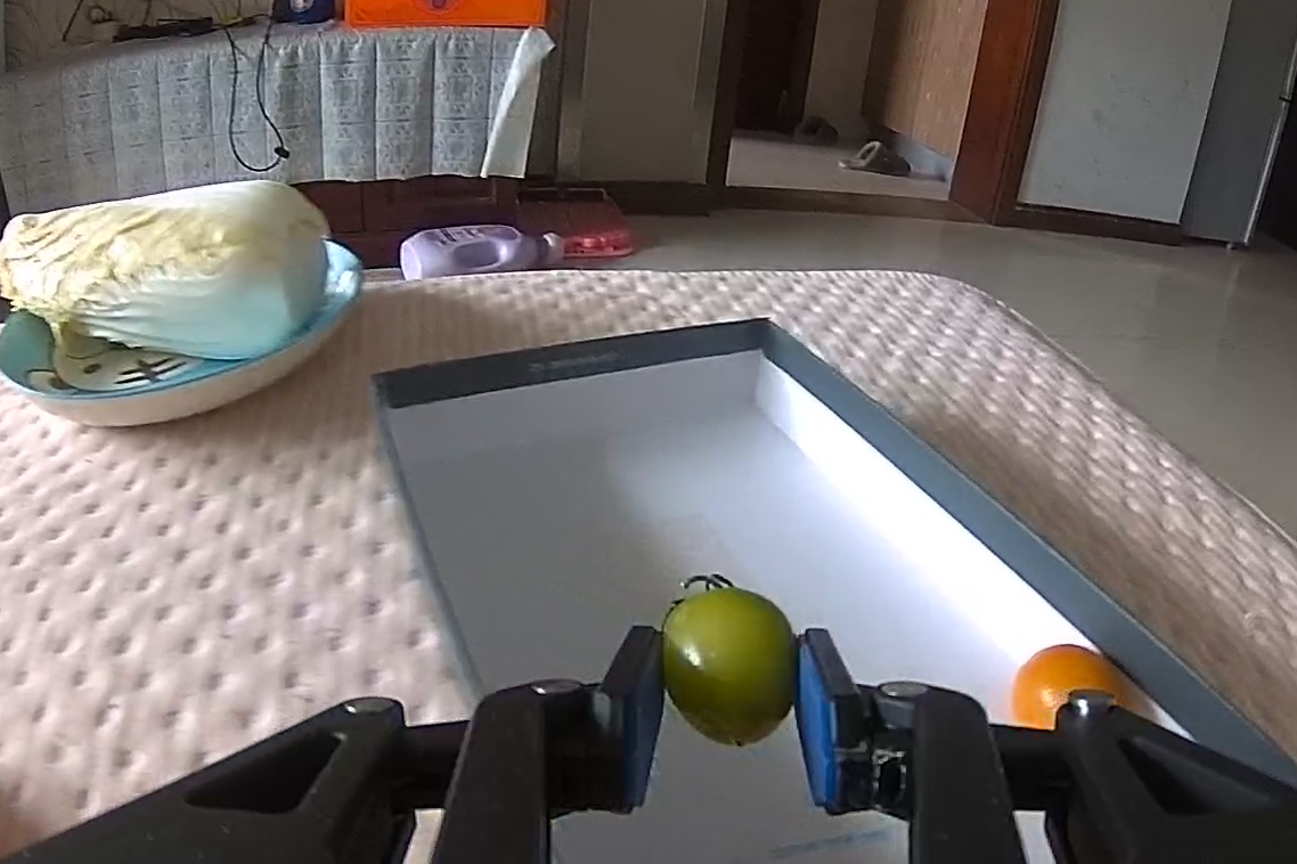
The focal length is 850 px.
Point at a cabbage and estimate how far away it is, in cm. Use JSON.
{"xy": [222, 268], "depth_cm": 32.1}
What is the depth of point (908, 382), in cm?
43.1
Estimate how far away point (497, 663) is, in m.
0.238
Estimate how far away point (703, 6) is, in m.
1.909
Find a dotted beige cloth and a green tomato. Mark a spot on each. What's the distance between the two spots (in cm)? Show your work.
Dotted beige cloth: at (96, 612), depth: about 22.4 cm
Green tomato: at (729, 643), depth: about 13.6 cm
Difference in the image plane: about 21.4 cm
Depth difference = 22.4 - 13.6 = 8.8 cm
Straight-line distance = sqrt(difference in the image plane^2 + depth difference^2) = sqrt(21.4^2 + 8.8^2) = 23.1 cm
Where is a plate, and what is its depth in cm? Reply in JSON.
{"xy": [121, 391], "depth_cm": 29.0}
